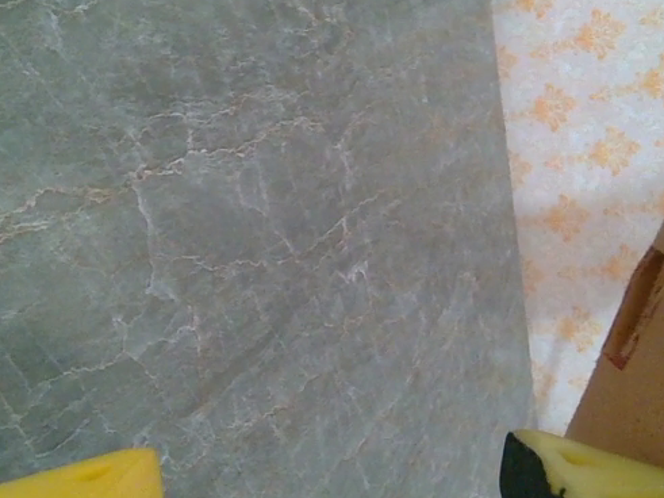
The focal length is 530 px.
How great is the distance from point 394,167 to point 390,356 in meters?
0.129

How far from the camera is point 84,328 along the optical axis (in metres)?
0.174

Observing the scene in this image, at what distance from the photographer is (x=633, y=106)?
62.4 centimetres

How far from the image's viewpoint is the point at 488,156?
0.548 meters

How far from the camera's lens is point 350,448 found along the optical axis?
29.4 cm

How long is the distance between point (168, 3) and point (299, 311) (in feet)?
0.492

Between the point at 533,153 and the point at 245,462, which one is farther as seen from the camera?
the point at 533,153

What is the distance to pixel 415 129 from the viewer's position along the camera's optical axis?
0.407 m

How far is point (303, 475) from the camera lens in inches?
10.15

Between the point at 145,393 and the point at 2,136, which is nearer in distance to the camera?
the point at 2,136

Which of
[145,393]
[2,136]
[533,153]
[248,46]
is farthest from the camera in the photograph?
[533,153]

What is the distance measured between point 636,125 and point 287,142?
521mm

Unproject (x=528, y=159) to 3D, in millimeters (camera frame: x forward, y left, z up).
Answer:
(694, -254, 116)

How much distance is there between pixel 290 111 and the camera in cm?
27.8

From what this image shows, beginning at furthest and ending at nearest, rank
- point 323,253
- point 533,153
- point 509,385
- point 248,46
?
point 533,153 → point 509,385 → point 323,253 → point 248,46

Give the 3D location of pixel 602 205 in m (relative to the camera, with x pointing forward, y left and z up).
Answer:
(0.646, -0.327, 0.053)

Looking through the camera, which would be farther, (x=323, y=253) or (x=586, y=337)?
(x=586, y=337)

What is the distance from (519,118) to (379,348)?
1.591 ft

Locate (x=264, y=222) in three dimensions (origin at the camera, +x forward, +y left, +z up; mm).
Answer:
(253, 32, 12)

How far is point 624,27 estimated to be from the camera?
627 mm

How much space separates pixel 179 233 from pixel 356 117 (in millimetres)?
164

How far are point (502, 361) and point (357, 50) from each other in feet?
1.100

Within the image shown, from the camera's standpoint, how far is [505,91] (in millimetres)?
707
